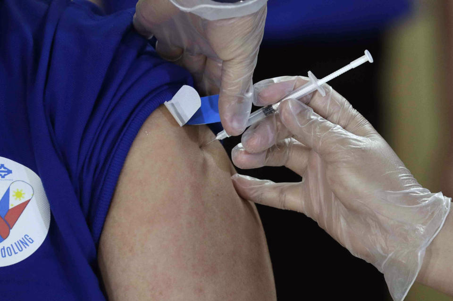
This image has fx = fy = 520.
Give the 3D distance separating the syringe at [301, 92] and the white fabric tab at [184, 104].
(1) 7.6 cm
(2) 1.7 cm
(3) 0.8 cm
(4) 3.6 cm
(1)
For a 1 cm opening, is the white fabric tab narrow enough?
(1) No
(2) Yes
(1)
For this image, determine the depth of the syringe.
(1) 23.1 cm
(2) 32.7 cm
(2)
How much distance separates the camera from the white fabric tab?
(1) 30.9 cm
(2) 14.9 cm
(1)
